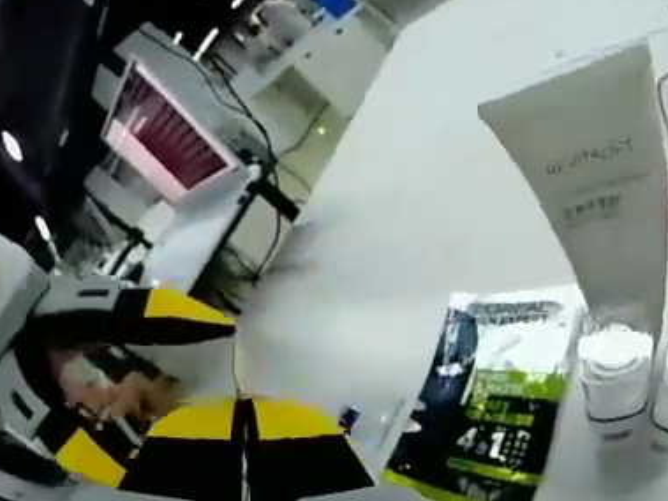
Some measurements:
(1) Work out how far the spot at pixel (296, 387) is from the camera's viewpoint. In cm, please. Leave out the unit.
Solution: 38.0
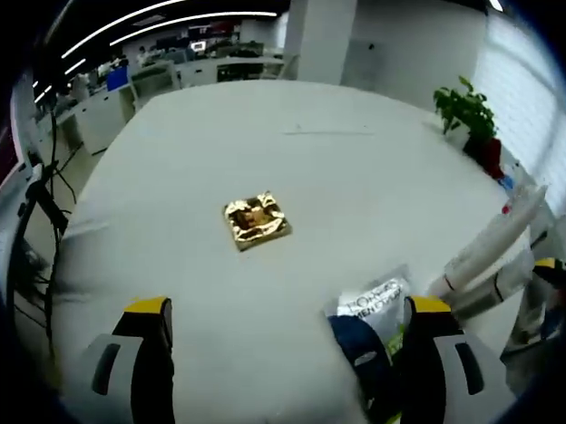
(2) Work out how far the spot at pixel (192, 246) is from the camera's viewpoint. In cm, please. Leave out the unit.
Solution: 19.0
